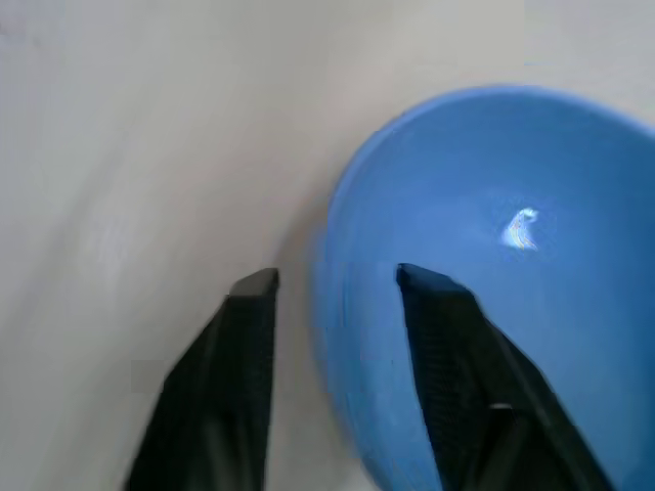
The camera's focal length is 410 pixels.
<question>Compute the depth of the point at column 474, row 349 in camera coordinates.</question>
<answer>66 millimeters</answer>
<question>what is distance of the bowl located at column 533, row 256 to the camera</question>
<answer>149 millimeters</answer>
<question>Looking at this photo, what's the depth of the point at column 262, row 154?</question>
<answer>158 millimeters</answer>
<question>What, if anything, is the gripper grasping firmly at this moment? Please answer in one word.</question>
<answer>Nothing</answer>
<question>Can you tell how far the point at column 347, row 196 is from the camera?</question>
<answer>98 millimeters</answer>
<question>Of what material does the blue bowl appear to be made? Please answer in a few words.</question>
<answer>Smooth, glossy plastic, it appears</answer>
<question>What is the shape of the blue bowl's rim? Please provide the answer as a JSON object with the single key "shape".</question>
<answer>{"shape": "round"}</answer>
